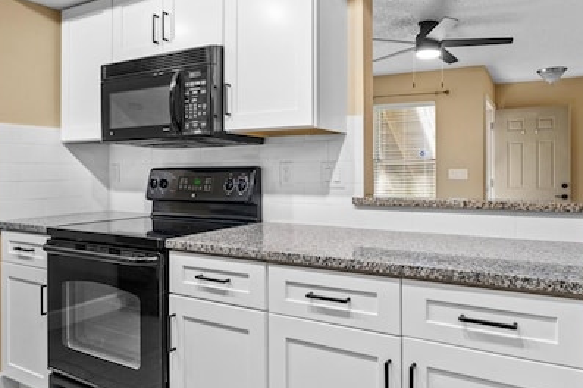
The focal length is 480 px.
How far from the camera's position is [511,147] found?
6.11 metres

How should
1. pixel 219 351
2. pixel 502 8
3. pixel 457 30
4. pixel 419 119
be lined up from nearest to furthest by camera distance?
pixel 219 351, pixel 502 8, pixel 457 30, pixel 419 119

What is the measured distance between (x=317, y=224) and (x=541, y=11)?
2.66 metres

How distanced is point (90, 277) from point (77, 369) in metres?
0.42

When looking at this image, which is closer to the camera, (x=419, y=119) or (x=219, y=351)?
(x=219, y=351)

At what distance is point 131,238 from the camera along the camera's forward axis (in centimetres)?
190

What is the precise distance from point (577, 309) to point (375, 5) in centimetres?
290

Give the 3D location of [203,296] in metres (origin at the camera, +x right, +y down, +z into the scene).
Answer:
(-0.32, 0.37, 1.77)

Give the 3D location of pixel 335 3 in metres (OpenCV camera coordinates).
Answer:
(0.20, -0.85, 2.10)

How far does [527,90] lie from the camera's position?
6.15m

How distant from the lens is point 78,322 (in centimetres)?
215

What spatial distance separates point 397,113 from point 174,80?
14.8 ft

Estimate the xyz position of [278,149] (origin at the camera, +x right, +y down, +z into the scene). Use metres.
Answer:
(-0.06, -0.23, 2.43)

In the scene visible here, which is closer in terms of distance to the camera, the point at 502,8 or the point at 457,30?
the point at 502,8

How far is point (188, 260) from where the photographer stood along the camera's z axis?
180 centimetres

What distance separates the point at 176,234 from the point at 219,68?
758mm

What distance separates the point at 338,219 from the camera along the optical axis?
2.26 metres

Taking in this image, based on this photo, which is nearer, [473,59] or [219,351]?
[219,351]

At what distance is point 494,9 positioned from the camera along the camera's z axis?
3536 mm

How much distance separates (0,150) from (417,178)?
4.73 metres

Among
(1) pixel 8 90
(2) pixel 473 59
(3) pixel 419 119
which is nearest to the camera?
(1) pixel 8 90

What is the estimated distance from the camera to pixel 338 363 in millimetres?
1492

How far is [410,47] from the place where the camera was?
4434 mm
